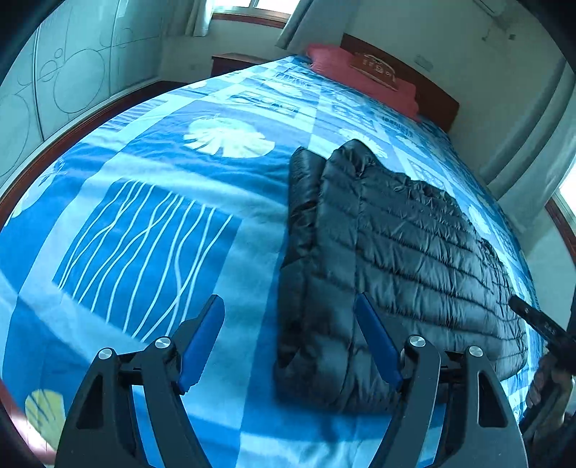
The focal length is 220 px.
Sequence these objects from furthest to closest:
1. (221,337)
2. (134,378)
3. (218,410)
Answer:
(221,337) > (218,410) > (134,378)

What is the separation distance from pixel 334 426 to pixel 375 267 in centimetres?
13.3

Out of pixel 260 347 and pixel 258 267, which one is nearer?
pixel 260 347

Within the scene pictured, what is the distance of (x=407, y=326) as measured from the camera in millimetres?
147

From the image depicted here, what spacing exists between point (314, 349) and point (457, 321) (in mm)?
158

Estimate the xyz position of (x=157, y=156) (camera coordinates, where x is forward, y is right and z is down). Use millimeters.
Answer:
(221, -161, -102)

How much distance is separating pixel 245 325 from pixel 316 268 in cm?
6.9

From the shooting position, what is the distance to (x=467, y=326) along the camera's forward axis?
0.514ft

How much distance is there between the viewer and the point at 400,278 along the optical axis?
166mm

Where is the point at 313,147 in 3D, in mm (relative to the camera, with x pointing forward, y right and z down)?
(352, 39, -157)

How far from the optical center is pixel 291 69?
894 millimetres

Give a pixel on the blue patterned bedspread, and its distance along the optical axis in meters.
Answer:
[151, 230], 0.170 meters

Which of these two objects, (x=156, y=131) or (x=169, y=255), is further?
(x=156, y=131)

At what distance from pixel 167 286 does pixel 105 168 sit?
0.177 metres

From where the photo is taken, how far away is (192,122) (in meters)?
0.288

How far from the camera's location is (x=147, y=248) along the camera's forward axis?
159mm

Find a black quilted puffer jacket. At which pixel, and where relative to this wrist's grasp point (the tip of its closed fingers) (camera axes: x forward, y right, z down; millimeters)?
(396,259), offset (45, 92, -18)

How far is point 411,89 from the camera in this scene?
1188 mm

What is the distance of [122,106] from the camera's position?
121.4 cm
